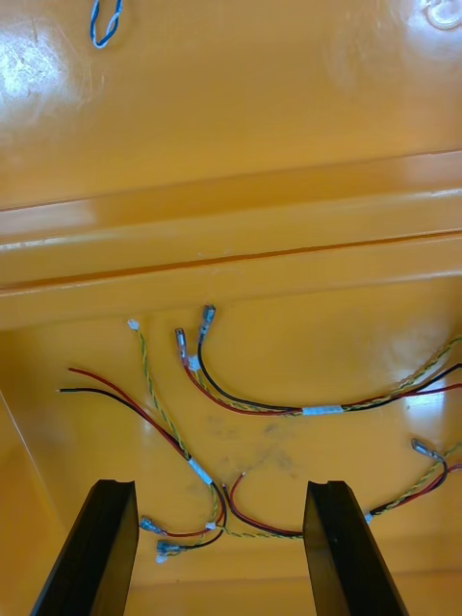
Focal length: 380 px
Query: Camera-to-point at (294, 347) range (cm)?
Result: 21.3 cm.
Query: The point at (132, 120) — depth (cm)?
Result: 16.9 cm.
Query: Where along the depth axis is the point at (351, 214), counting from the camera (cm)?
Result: 12.0 cm.
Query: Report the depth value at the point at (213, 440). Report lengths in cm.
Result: 24.2 cm.
